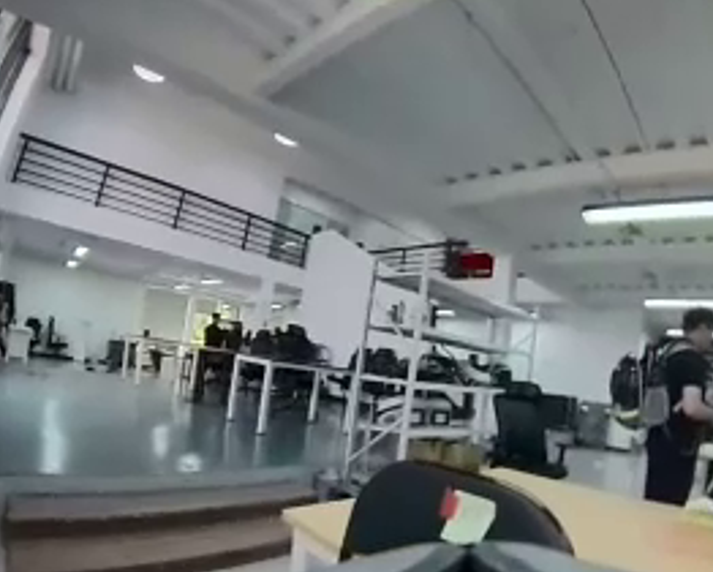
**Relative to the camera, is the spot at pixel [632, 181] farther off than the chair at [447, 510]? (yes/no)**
Yes.

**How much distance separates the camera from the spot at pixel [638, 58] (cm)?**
177.4cm.

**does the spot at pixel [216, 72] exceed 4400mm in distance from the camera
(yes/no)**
No.

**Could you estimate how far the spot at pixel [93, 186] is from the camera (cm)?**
702.6cm.

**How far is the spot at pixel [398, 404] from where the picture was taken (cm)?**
302.8cm.

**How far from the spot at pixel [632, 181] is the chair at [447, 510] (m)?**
3.048m.

